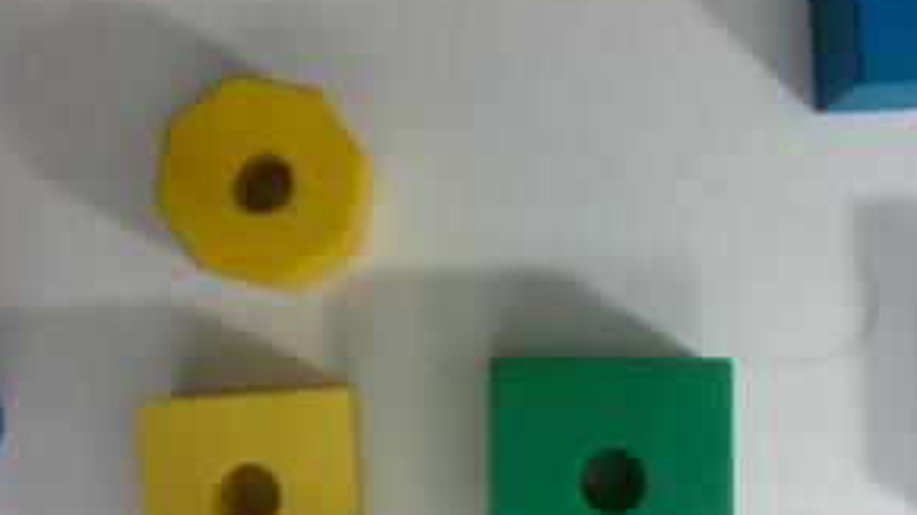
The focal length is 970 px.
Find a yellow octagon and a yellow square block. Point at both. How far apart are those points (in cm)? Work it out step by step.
Yellow octagon: at (264, 181), depth ≈ 26.4 cm
Yellow square block: at (248, 475), depth ≈ 26.4 cm
Difference in the image plane ≈ 8.0 cm
Depth difference = 26.4 - 26.4 = 0.0 cm
Total distance = √(difference in the image plane² + depth difference²) = √(8.0² + 0.0²) = 8.0 cm
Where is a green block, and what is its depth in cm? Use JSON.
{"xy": [611, 494], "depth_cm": 5.2}
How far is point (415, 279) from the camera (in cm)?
26.9
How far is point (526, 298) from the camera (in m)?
0.269
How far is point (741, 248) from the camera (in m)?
0.270
